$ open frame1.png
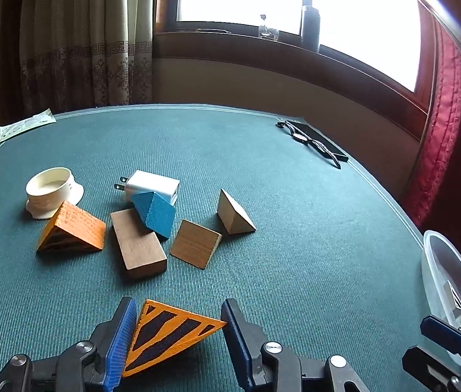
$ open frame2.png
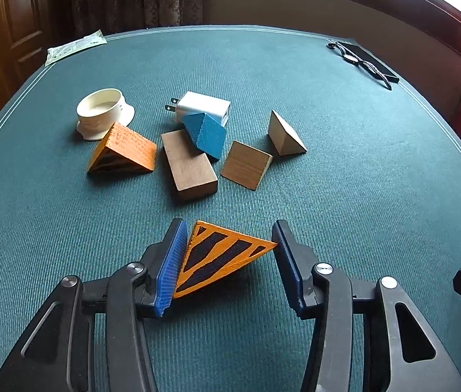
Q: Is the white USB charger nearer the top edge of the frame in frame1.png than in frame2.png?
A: no
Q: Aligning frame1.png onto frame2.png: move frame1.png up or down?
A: up
